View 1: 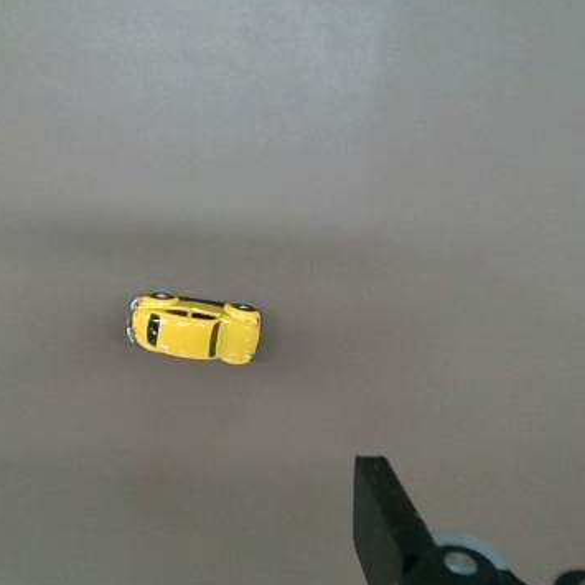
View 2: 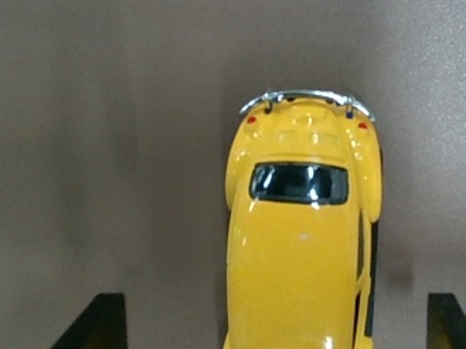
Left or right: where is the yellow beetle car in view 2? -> right
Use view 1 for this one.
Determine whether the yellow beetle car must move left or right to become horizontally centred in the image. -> right
